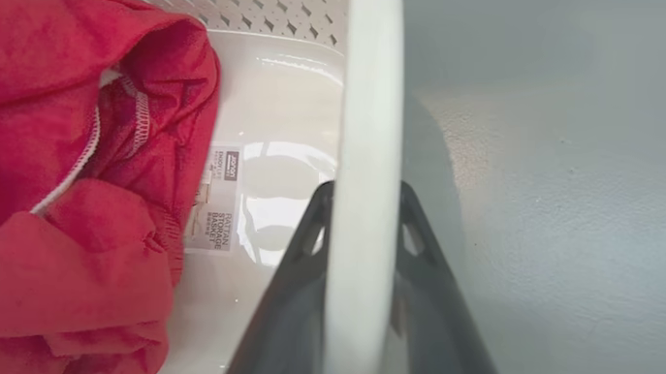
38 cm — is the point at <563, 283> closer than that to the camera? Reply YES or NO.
YES
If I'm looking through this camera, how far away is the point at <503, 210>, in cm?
Its depth is about 22.4 cm.
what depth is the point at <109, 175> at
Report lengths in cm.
Looks like 23.3 cm.
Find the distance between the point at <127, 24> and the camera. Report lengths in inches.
Close to 8.7 in.
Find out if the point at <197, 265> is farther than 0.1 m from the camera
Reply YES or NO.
YES
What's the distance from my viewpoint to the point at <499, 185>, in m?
0.226 m or so.
